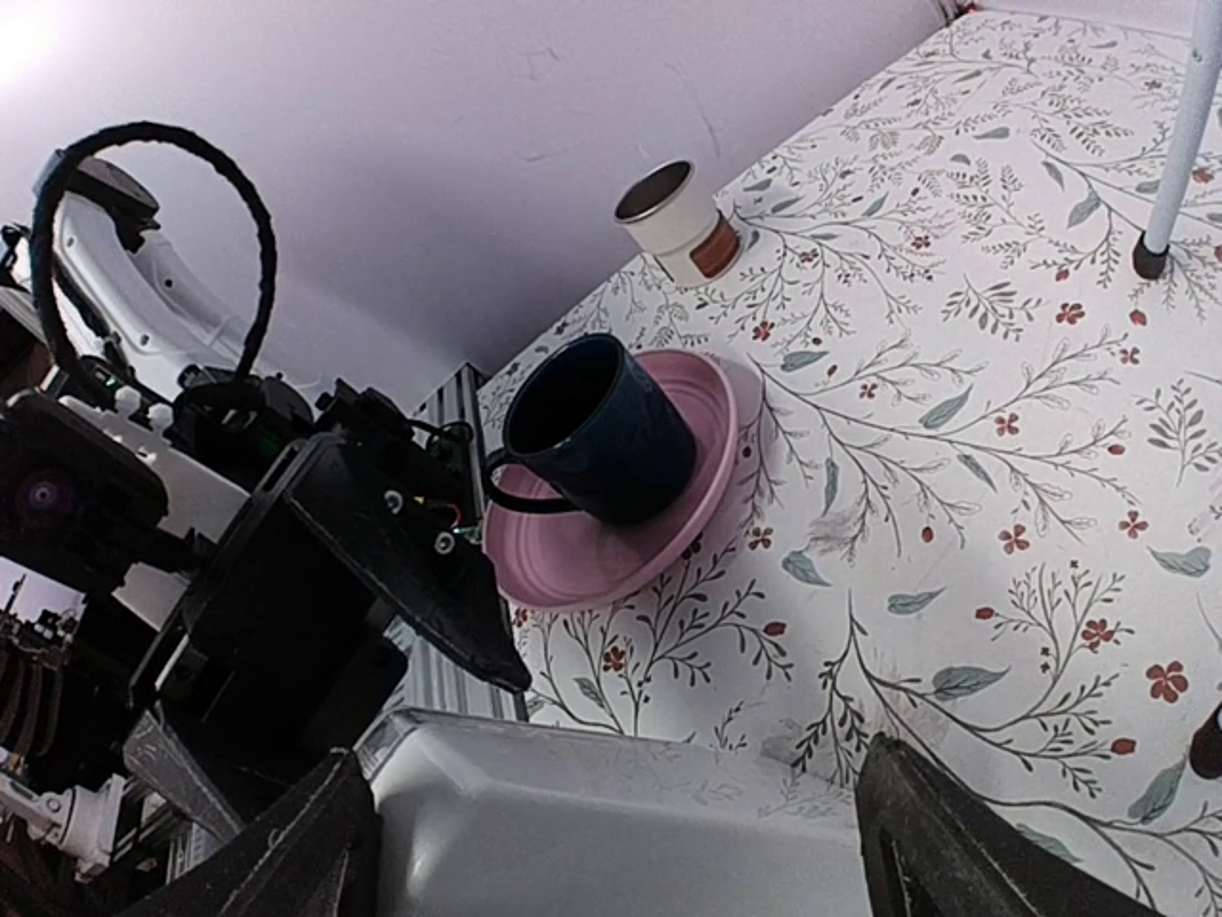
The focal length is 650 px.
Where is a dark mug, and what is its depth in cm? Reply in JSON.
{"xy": [592, 425], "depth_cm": 33.1}
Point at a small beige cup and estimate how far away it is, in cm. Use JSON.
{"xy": [669, 211], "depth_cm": 45.7}
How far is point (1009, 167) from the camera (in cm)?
36.3
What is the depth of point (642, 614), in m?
0.353
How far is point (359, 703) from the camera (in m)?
0.176
